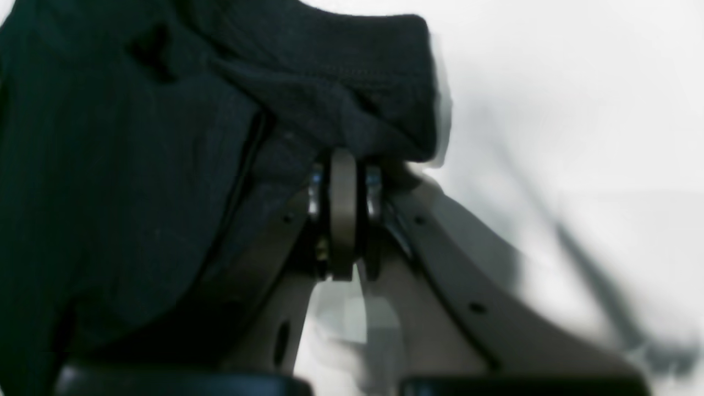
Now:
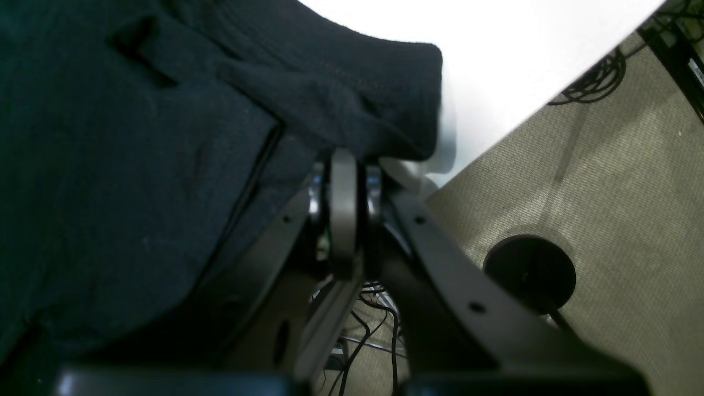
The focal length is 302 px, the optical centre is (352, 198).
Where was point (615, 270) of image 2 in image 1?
out of view
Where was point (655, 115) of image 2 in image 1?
out of view
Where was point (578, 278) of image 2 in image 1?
out of view
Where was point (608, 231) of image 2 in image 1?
out of view
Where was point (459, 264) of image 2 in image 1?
on the gripper
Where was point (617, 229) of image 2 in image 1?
out of view
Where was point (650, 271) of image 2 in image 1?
out of view
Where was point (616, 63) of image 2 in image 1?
out of view
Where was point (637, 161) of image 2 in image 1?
out of view
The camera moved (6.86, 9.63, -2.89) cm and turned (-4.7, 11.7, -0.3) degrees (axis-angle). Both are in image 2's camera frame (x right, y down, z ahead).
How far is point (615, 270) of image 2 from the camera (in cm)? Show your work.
Match in image 1: out of view, so can't triangulate
Estimated depth ≈ 74.5 cm
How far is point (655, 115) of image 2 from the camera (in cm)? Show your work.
Match in image 1: out of view, so can't triangulate
Estimated depth ≈ 68.0 cm
